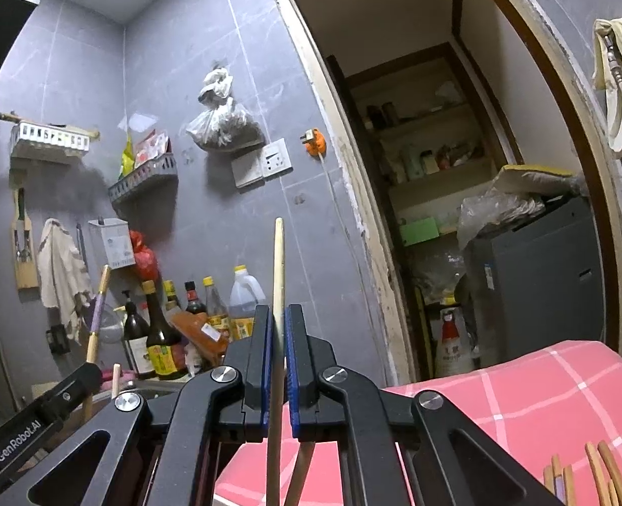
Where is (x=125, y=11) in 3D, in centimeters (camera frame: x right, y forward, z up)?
(-85.7, 93.9, 116.1)

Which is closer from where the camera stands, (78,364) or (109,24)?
(78,364)

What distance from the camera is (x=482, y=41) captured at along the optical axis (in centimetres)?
119.0

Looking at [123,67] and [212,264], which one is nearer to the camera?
[212,264]

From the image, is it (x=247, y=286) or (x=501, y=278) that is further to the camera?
(x=501, y=278)

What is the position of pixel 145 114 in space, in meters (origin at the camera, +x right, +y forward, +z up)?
(-0.613, 0.955, 0.521)

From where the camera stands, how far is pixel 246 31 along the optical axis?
2.612 ft

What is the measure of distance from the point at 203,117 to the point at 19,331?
2.547 feet

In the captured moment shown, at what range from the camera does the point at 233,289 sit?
77.8cm

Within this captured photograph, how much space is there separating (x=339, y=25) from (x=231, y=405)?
1.903 metres

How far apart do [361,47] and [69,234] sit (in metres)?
1.932

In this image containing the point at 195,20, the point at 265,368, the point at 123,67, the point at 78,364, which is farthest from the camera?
the point at 123,67

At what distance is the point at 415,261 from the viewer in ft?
6.189

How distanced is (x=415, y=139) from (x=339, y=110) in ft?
4.407

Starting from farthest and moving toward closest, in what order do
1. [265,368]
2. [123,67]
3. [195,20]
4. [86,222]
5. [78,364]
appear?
1. [123,67]
2. [195,20]
3. [86,222]
4. [78,364]
5. [265,368]

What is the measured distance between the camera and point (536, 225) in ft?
2.879

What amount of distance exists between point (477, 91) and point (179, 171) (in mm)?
1830

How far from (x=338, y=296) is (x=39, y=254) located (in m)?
0.810

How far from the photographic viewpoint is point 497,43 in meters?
1.045

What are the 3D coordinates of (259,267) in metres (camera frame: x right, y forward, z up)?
(-0.137, 0.824, -0.038)

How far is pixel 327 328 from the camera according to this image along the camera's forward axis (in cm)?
77.2

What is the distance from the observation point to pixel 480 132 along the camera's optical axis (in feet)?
5.528

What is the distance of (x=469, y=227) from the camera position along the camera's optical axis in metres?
1.118
